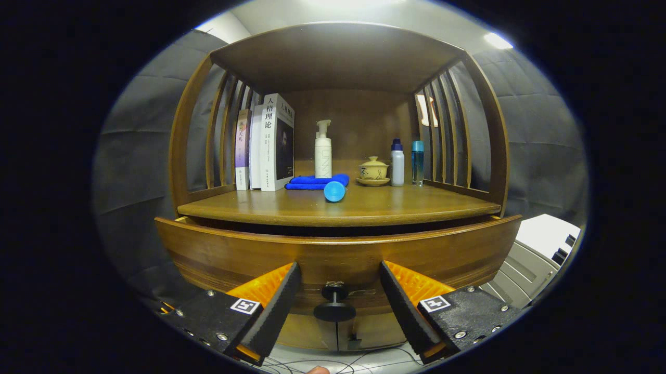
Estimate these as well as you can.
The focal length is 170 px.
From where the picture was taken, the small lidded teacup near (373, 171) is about 40 cm away.
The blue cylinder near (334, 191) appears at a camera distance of 25 cm.
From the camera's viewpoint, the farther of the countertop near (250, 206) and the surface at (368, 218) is the countertop near (250, 206).
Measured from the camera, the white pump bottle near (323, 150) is 41 cm away.
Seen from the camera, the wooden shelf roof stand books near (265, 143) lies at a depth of 34 cm.
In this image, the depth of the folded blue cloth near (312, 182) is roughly 38 cm.
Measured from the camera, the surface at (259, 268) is 14 cm away.
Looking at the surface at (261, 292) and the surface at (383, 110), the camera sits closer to the surface at (261, 292).
